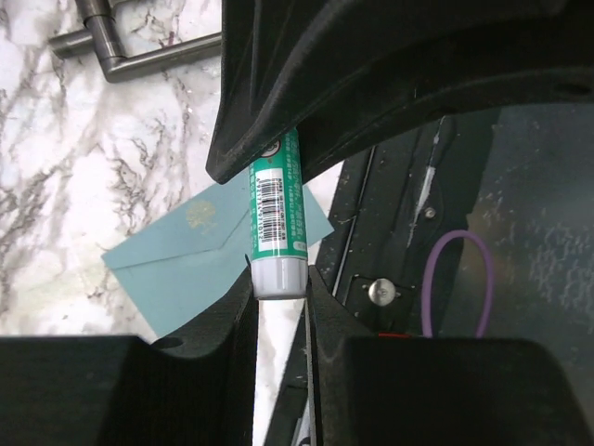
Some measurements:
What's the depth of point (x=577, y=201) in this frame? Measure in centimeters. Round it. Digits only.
41

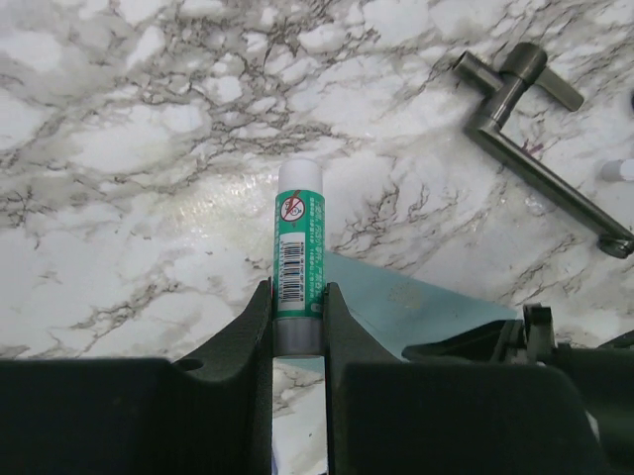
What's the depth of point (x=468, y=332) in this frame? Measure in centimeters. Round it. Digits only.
28

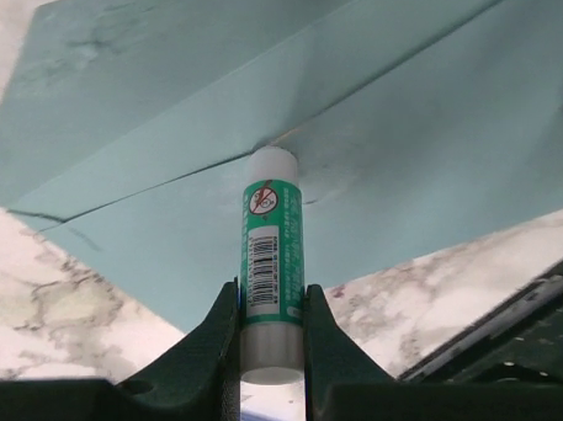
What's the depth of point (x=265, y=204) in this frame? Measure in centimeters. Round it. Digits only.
15

